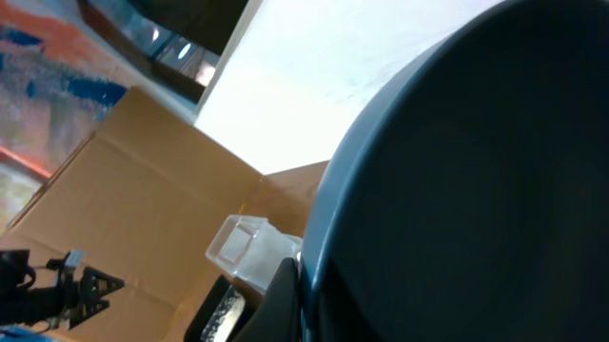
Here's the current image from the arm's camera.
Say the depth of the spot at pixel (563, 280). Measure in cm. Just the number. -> 14.8
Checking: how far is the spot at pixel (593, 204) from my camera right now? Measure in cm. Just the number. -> 14.5
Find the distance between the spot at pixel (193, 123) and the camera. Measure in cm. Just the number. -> 123.3
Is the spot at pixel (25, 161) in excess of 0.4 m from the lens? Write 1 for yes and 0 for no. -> 1
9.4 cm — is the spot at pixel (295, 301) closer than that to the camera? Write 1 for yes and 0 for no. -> 1
